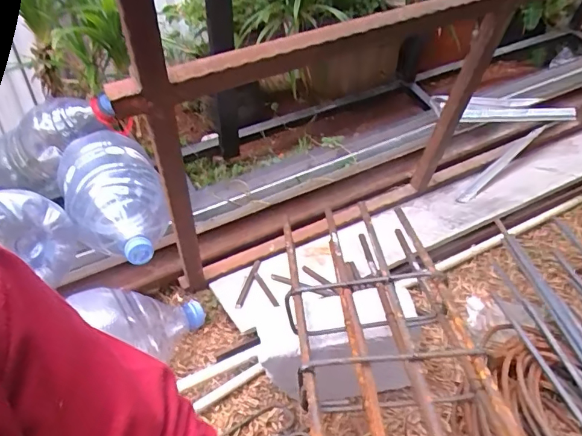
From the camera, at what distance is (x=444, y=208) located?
1.30 meters

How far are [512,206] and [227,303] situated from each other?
784mm

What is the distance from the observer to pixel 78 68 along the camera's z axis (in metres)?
1.43

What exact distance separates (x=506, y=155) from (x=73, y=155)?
1264 mm

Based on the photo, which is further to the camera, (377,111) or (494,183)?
(377,111)

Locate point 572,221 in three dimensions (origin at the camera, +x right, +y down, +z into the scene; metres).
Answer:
(0.742, 0.010, 1.228)

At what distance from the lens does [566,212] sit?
1247 mm

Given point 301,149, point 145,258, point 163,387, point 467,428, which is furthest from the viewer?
point 301,149

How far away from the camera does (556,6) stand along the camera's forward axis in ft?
6.51

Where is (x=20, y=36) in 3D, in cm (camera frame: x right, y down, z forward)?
(-87.7, -59.0, 151.1)

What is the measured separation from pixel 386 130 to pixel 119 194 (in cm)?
102.8

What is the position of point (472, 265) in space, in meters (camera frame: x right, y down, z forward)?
(0.442, 0.115, 1.134)

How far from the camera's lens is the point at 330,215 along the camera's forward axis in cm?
126.8

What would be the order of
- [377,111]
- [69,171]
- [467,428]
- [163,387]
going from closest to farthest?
[163,387] → [467,428] → [69,171] → [377,111]

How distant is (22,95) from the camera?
64.51 inches

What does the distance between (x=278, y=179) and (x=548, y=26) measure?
1452 mm

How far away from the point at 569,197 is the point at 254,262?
2.835ft

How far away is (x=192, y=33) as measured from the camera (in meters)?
1.83

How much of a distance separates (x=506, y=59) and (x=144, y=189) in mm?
1796

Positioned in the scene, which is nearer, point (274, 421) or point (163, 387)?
point (163, 387)

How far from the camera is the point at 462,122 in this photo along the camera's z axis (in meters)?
1.54

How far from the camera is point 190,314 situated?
41.67 inches

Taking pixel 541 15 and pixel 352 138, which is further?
pixel 541 15
